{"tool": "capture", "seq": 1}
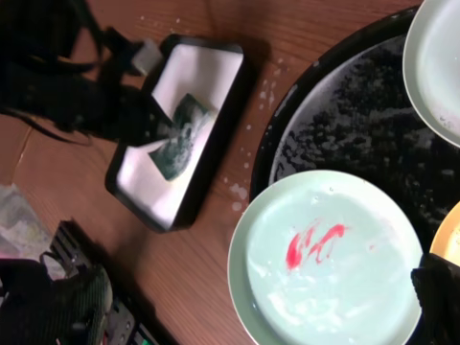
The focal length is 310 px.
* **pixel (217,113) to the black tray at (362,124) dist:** 19 centimeters.
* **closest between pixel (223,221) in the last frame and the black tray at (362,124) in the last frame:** The black tray at (362,124) in the last frame.
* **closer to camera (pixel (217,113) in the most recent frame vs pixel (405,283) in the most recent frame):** Pixel (405,283) in the most recent frame.
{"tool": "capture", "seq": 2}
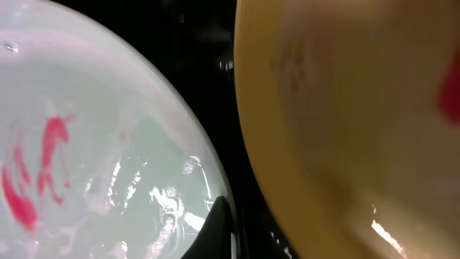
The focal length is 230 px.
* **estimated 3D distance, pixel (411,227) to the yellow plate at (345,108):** 5 centimeters.
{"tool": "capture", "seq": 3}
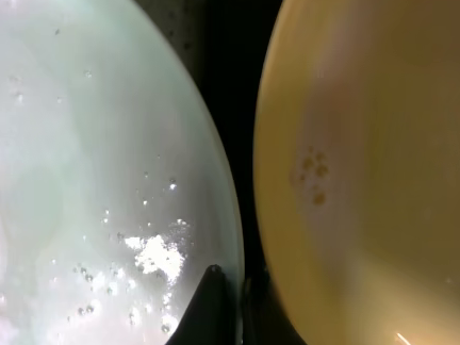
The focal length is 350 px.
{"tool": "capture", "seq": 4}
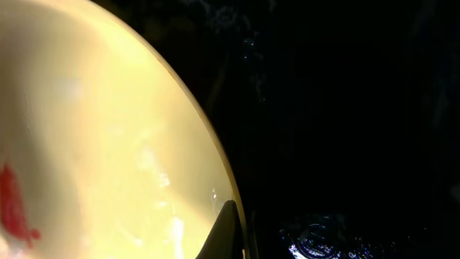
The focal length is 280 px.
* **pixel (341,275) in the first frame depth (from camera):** 29 centimeters.
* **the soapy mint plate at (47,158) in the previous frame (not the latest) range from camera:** 10 centimeters.
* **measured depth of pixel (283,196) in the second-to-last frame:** 9 centimeters.
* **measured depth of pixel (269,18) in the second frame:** 8 centimeters.
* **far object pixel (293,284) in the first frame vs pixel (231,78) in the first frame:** Pixel (231,78) in the first frame.
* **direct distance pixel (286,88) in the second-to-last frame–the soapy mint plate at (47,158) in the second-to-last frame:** 7 centimeters.
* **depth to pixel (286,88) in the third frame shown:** 8 centimeters.
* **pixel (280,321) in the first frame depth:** 31 centimeters.
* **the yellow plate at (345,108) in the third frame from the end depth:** 8 centimeters.
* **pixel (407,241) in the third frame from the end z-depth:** 9 centimeters.
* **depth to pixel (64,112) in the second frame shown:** 10 centimeters.
